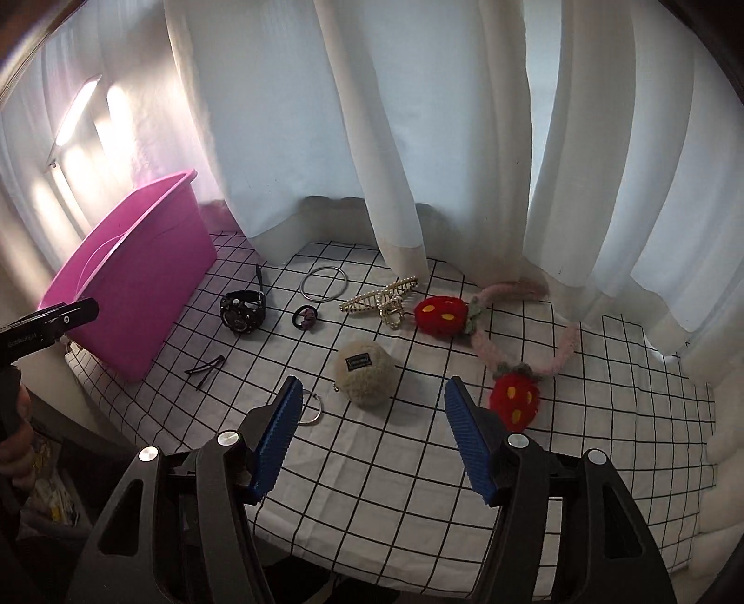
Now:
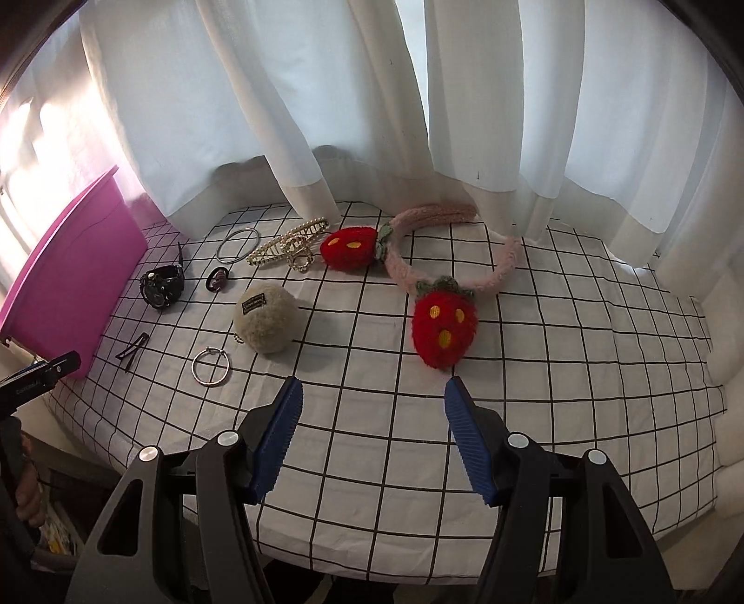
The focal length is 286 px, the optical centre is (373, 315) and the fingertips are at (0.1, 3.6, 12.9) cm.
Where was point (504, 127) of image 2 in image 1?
[592, 237]
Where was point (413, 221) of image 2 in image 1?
[495, 297]
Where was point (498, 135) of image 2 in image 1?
[586, 244]
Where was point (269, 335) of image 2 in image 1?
[372, 394]
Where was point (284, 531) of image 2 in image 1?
[362, 554]
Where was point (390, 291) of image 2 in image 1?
[472, 362]
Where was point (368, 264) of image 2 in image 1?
[455, 333]
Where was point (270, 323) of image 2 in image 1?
[375, 384]
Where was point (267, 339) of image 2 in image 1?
[369, 397]
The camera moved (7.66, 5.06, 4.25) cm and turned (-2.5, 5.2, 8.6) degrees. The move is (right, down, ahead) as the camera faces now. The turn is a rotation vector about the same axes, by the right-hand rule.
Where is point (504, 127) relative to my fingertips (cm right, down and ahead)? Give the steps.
In image 1: (592, 237)
Lens distortion: too large to triangulate
Depth ≈ 20.7 cm
Right of the camera ≈ 12.4 cm
Down from the camera ≈ -17.9 cm
Offset = (right, down, depth) - fingertips = (12.4, -17.9, 20.7) - (0.1, 3.6, 12.9) = (12.3, -21.5, 7.8) cm
Between the fingers? no
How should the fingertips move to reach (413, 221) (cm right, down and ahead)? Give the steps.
In image 1: (495, 297)
Lens distortion: too large to triangulate
Depth ≈ 33.2 cm
Right of the camera ≈ 4.8 cm
Down from the camera ≈ -11.5 cm
Offset = (right, down, depth) - fingertips = (4.8, -11.5, 33.2) - (0.1, 3.6, 12.9) = (4.7, -15.1, 20.3) cm
Between the fingers? no
